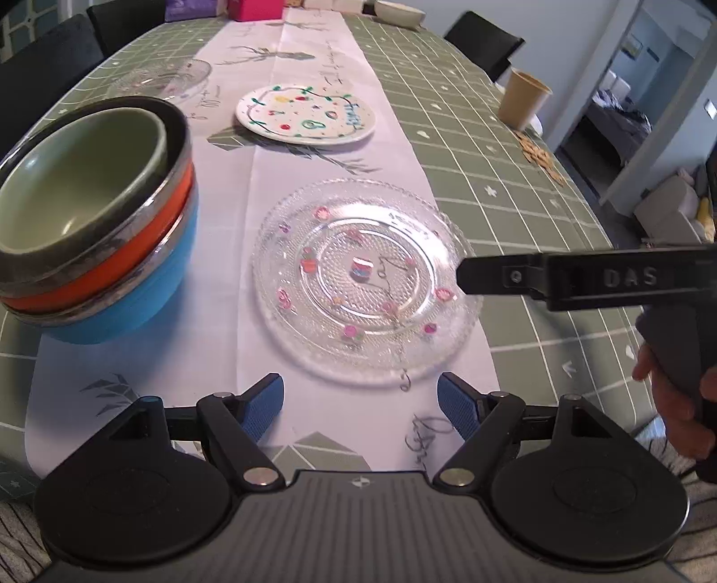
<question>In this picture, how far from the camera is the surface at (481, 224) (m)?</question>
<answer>0.274 m from the camera.</answer>
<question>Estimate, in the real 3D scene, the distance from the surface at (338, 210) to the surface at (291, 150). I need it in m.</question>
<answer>Estimated: 0.085 m.</answer>
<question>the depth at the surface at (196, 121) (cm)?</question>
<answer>Roughly 28.0 cm from the viewpoint.</answer>
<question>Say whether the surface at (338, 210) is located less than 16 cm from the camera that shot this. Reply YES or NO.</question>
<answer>NO.</answer>
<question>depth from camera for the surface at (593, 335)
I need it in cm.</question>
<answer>Maybe 23.6 cm.</answer>
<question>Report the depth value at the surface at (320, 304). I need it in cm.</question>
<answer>It's about 19.6 cm away.</answer>
